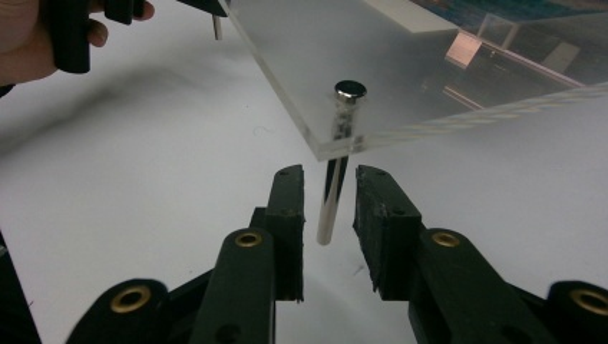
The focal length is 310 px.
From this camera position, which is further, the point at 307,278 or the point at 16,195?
the point at 16,195

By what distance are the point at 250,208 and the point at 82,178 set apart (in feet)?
0.442

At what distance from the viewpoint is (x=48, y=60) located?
0.788 ft

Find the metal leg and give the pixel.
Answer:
(330,205)

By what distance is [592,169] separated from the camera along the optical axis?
6.02 inches

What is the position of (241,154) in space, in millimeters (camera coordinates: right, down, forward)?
(-41, -12, 206)

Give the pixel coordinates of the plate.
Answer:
(402,70)

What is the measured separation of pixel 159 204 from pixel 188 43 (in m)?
0.218

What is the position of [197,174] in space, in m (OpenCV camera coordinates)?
(-0.069, 0.002, 0.201)

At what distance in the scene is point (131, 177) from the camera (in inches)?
8.32

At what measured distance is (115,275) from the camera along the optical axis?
16.2 centimetres

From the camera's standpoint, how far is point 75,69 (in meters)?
0.249

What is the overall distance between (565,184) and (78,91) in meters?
0.397

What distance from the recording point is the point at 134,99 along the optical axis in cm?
27.9

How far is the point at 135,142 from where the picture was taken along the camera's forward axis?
0.236 meters

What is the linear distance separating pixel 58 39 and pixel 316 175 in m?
0.224

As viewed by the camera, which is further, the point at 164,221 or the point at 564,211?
the point at 164,221

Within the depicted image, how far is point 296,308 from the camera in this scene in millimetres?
135
